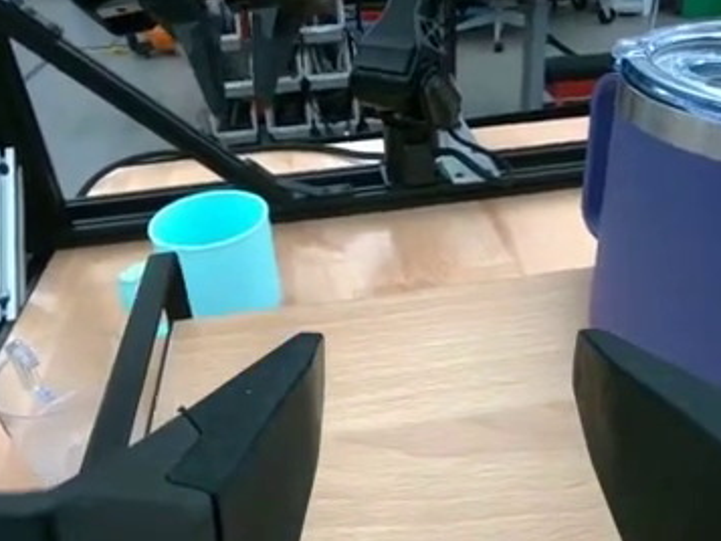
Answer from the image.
Question: What depth does the camera see the surface at (639, 231) at, in inches? Round it.
Answer: 8 in

Question: Answer this for the image: the surface at (413, 384) closer to the camera than the surface at (659, 406)?
Answer: No

Question: Quick one: depth of the surface at (73, 362), in inches? Round it.
Answer: 20 in

Question: What is the distance between the camera and the surface at (467, 439), in inches? Round it.
Answer: 8 in

Question: Find the depth of the surface at (475, 467). Measure in inches. Round it.
Answer: 8 in

Question: Could you estimate how far the surface at (354, 239) is from the camera, in inches? Round it.
Answer: 24 in

